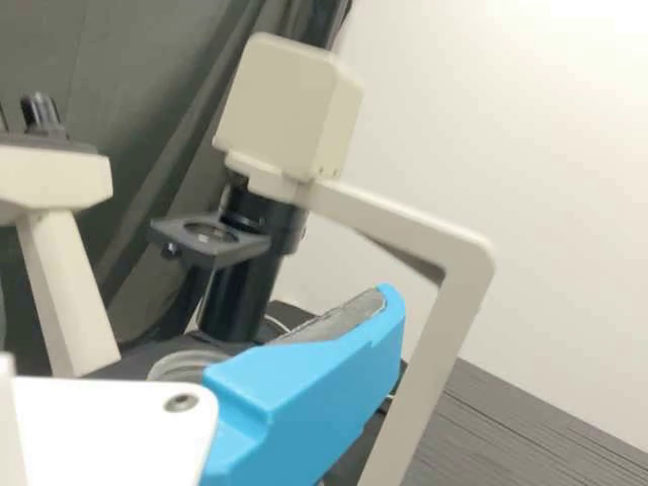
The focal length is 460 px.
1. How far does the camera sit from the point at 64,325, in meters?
The camera is 0.367m from the point at 64,325.
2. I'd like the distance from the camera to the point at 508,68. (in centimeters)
Its depth is about 92.1cm.
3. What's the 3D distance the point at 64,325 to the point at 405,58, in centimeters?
About 88.1cm.
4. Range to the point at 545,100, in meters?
0.906m, roughly.
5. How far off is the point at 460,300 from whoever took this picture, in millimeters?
Looks like 240mm.
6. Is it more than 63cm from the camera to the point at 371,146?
yes
